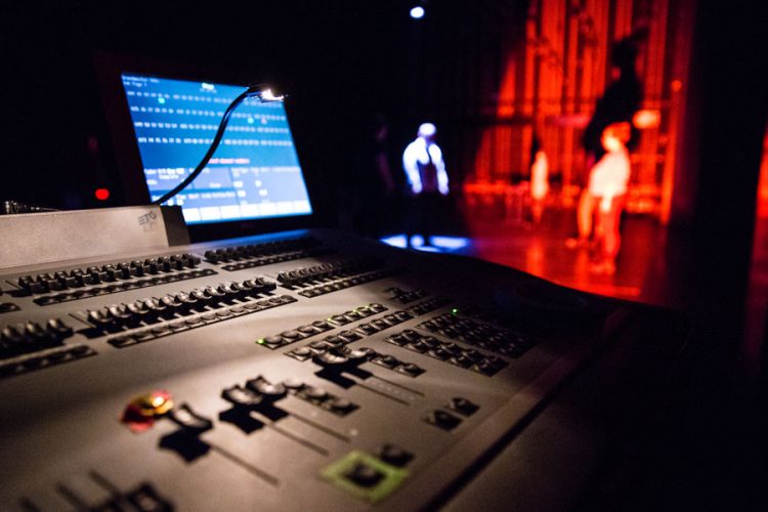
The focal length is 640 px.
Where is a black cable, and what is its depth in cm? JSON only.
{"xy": [213, 144], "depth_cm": 95.7}
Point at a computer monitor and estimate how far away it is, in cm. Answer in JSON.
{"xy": [188, 131], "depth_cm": 101.4}
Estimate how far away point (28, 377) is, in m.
0.56
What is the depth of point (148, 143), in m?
0.97
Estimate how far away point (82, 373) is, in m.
0.58
